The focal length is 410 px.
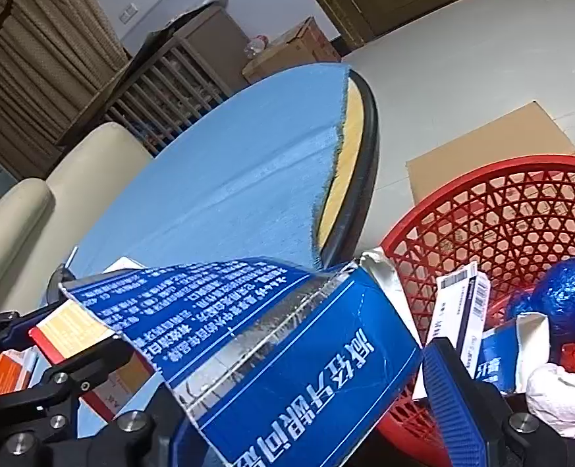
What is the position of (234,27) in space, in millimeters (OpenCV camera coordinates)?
(-379, -1383, 2476)

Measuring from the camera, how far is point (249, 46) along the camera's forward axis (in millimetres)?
2501

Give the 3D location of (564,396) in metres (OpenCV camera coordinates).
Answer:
(0.169, 0.102, 0.193)

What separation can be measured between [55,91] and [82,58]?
0.505 metres

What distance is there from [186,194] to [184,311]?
554mm

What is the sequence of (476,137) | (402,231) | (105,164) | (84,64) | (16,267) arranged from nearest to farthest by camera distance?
(402,231) < (476,137) < (16,267) < (105,164) < (84,64)

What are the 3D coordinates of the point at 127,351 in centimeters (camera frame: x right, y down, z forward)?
(-8.3, 6.0, 19.1)

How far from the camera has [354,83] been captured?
0.490 m

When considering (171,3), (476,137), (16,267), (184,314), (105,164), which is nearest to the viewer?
(184,314)

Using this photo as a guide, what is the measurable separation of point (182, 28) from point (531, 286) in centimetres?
224.0

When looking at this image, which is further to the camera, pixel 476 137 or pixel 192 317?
pixel 476 137

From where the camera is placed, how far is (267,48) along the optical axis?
2407 mm

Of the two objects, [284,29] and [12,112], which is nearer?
[284,29]

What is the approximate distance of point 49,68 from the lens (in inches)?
115.17

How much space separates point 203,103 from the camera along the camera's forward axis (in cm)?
232.5

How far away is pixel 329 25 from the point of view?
245.7 cm

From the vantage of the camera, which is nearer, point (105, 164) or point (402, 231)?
point (402, 231)

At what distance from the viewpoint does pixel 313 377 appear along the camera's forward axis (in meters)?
0.094

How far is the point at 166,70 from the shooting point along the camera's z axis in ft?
7.114

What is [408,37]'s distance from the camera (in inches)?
85.46

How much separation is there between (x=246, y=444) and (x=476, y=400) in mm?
52

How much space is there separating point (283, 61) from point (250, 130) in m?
1.849

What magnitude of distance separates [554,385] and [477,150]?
38.7 cm
